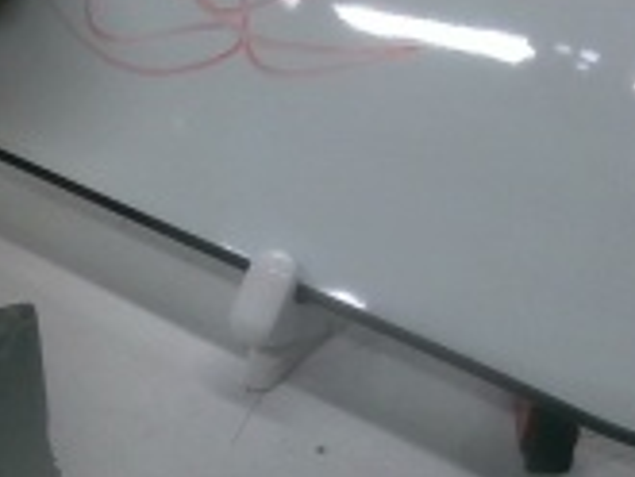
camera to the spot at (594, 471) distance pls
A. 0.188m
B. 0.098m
A. 0.188m
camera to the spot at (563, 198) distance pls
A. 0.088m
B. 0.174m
B. 0.174m
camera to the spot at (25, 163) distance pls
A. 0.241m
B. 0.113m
A. 0.241m
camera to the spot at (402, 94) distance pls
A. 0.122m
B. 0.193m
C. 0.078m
B. 0.193m
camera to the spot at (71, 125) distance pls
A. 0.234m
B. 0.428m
A. 0.234m
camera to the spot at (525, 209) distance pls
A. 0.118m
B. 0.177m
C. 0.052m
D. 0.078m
B. 0.177m
